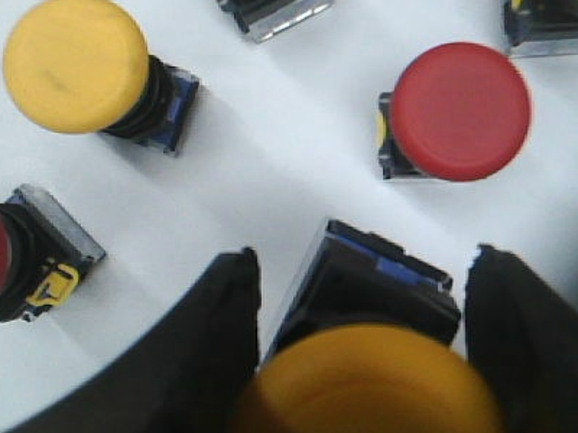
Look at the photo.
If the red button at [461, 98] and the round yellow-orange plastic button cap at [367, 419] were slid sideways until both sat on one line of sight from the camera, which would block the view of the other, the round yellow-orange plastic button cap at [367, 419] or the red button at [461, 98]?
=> the round yellow-orange plastic button cap
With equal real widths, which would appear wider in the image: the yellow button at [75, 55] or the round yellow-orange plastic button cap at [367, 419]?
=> the round yellow-orange plastic button cap
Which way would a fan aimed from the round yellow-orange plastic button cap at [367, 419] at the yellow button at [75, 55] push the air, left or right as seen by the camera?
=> left
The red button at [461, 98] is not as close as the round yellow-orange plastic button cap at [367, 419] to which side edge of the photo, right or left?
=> left
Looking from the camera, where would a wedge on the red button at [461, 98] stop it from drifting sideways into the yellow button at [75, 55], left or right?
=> left
